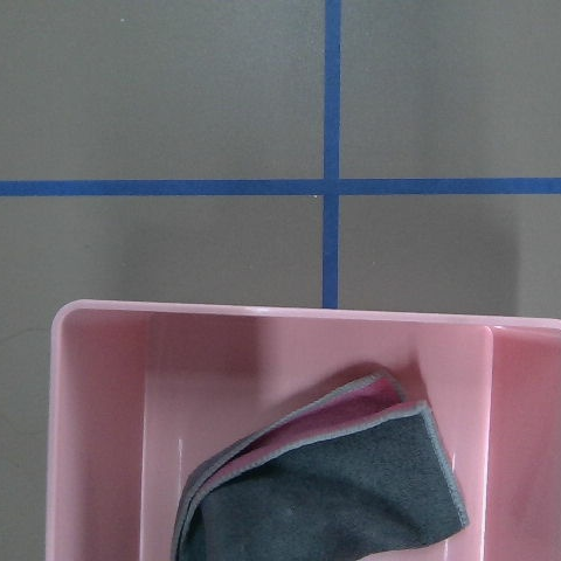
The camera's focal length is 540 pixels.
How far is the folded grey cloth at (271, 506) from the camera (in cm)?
33.9
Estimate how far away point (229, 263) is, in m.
0.354
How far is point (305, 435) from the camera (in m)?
0.334
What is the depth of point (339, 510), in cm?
32.8
